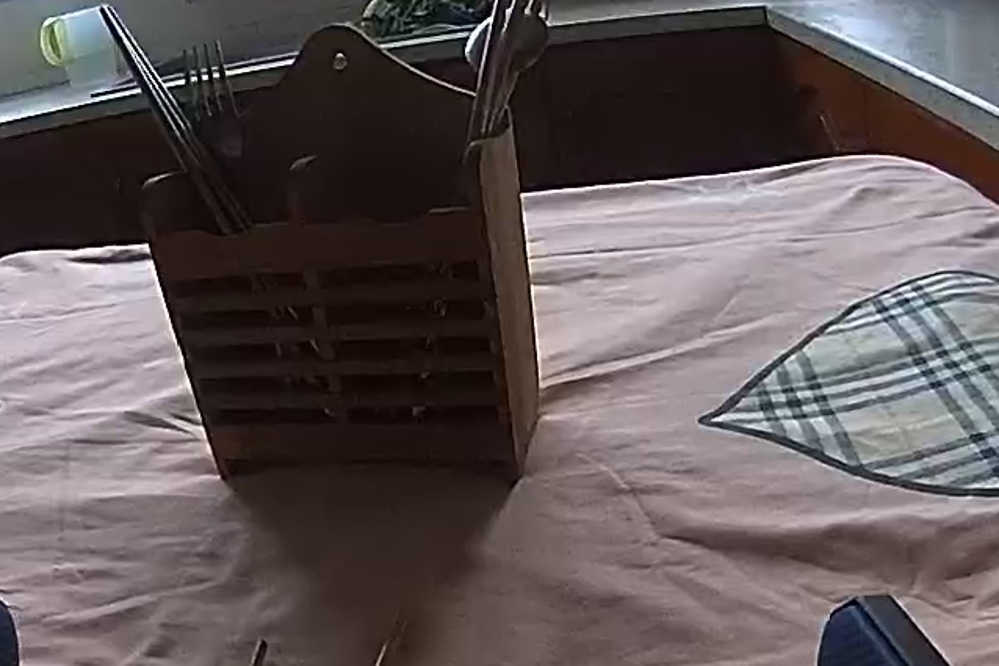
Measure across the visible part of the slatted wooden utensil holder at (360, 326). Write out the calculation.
Real size ≈ 18.6 cm
Edges: (314, 35), (358, 462)
Size in the image = √((358 − 314)² + (462 − 35)²) = 429 px
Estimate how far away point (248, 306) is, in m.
0.392
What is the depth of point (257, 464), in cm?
42.6
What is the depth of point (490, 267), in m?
0.358
